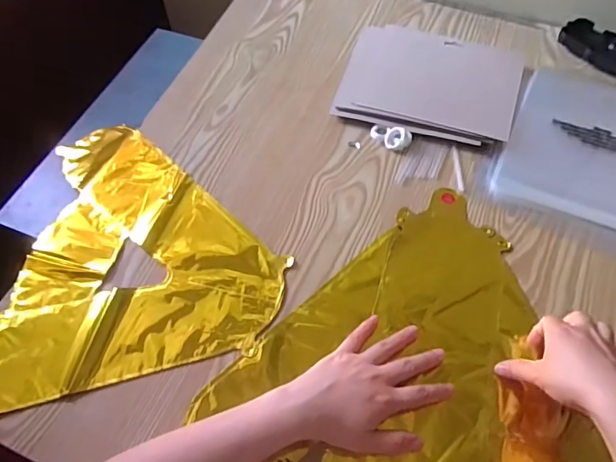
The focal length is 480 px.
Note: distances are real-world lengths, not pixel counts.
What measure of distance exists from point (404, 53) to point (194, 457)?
0.59 m

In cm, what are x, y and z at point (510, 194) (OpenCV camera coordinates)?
(23.7, -4.0, 58.0)

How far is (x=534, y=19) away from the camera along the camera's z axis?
2.477 feet

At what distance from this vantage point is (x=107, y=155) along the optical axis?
0.62 metres

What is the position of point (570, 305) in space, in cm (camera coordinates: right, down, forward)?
(27.0, 7.9, 50.3)

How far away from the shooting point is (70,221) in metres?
0.56

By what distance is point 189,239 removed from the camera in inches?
21.20

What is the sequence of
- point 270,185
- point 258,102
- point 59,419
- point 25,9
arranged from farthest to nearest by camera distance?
1. point 25,9
2. point 258,102
3. point 270,185
4. point 59,419

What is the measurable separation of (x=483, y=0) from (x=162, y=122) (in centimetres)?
51.6

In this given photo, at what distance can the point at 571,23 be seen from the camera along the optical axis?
0.72 meters

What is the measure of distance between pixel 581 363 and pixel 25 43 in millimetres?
1047

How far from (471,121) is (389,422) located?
0.40 meters

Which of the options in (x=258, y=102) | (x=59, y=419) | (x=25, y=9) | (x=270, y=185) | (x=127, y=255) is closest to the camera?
(x=59, y=419)

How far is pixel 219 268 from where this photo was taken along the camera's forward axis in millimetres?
519

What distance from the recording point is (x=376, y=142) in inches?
24.57

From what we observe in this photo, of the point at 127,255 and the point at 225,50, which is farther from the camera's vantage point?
the point at 225,50

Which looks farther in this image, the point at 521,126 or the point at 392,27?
the point at 392,27

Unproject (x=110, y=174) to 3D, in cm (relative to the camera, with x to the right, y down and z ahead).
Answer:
(-25.2, -7.0, 59.8)

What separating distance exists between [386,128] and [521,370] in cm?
33.6

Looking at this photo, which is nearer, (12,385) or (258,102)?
(12,385)

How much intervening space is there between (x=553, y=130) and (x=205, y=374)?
0.52 metres

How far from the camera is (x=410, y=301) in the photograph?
503 mm

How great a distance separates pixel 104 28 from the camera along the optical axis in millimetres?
1083
